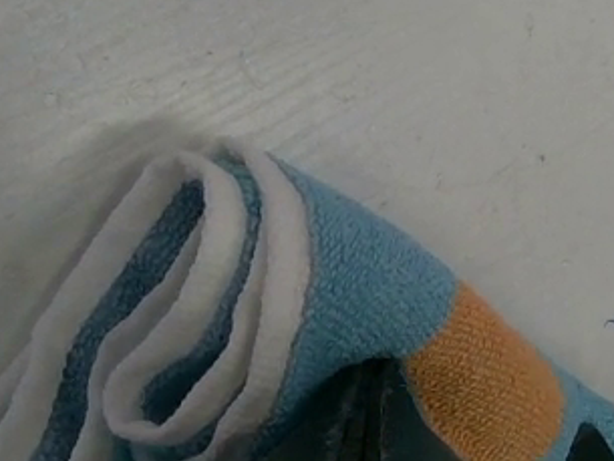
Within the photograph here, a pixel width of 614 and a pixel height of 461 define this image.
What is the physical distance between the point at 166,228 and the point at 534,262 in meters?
0.098

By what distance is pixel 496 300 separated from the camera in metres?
0.188

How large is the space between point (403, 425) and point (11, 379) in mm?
67

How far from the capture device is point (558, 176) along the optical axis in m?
0.189

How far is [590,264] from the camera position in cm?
20.3

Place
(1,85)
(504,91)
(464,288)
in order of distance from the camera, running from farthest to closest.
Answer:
(504,91) > (464,288) > (1,85)

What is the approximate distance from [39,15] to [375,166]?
68mm

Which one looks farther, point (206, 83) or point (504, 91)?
point (504, 91)

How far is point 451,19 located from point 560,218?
0.202ft

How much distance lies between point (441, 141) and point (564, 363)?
0.078 metres

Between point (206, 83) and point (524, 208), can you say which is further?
point (524, 208)

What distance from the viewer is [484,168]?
0.176 m

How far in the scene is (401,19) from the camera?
15.7 centimetres

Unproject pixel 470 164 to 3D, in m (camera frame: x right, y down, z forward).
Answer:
(0.037, -0.015, 0.174)

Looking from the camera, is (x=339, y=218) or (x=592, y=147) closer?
(x=339, y=218)

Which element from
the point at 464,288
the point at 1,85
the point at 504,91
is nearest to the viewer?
the point at 1,85

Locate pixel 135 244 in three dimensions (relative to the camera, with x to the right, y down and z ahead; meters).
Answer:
(-0.028, 0.002, 0.136)

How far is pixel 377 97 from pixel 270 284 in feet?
0.168

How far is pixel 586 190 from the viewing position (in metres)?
0.196

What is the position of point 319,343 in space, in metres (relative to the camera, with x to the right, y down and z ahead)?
(0.002, 0.018, 0.128)

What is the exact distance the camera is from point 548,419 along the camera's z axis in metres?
0.154

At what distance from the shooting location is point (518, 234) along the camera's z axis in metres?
0.186

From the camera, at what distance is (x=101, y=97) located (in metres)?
0.132
